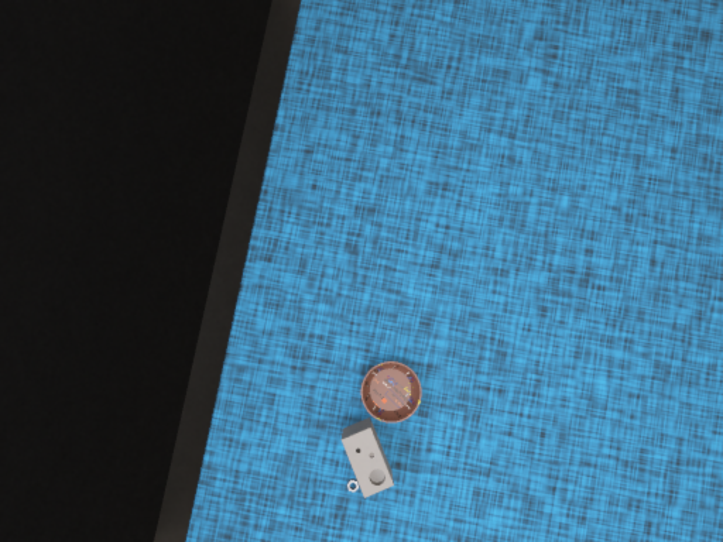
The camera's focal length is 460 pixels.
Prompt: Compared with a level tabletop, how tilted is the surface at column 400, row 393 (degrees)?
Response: 0

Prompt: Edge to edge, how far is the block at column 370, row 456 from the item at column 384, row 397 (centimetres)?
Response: 0.6

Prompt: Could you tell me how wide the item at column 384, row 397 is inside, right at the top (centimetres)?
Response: 6.9

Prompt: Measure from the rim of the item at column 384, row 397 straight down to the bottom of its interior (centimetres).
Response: 1.6

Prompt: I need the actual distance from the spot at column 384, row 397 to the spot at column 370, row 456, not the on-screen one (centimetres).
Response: 7.2

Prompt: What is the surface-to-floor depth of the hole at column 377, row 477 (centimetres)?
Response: 0.9

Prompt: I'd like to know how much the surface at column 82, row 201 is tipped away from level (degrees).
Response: 90

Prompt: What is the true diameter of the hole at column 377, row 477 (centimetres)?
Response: 1.8

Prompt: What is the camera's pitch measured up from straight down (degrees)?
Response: 4

